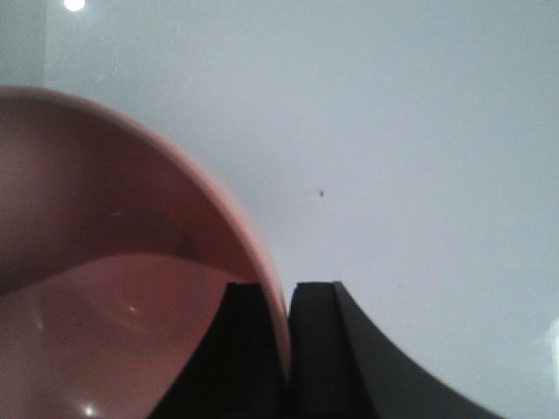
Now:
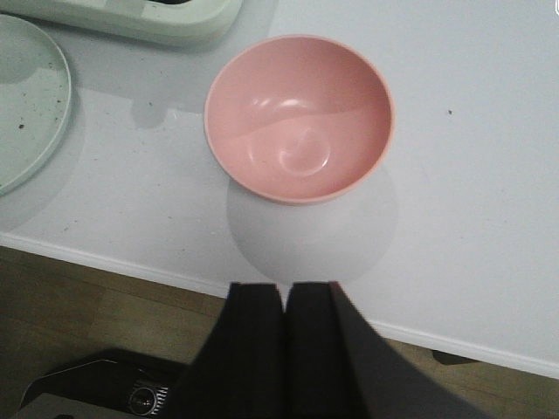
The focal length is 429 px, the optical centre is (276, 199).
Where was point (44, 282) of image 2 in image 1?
out of view
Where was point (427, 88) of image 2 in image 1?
[283, 160]
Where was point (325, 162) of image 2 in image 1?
hidden
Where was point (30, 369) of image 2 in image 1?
out of view
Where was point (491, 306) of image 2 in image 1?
out of view
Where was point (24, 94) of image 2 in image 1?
out of view
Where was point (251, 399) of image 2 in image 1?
on the gripper
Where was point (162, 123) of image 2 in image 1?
out of view
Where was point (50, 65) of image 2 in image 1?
out of view
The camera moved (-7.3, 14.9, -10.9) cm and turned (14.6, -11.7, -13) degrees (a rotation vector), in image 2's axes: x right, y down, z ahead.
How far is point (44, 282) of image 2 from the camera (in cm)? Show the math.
Match in image 1: out of view, so can't triangulate
Depth by eye ≈ 111.5 cm
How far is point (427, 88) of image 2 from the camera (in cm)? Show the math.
Match in image 1: (283, 160)
Lens distortion: small
With the camera's turn undone = (283, 160) rotated by (-14.6, 11.7, 13) degrees = (369, 283)
Disparity in y = 283 - 88 = 195 px
Pixels from centre = 283 - 199 = 84 px
Depth = (focal length * move down - pixels from centre * move ahead) / disparity = (429 * 14.9 - 84 * (-10.9)) / 195 = (6392.1 - (-915.6)) / 195 = 7307.7 / 195 = 37.5 cm
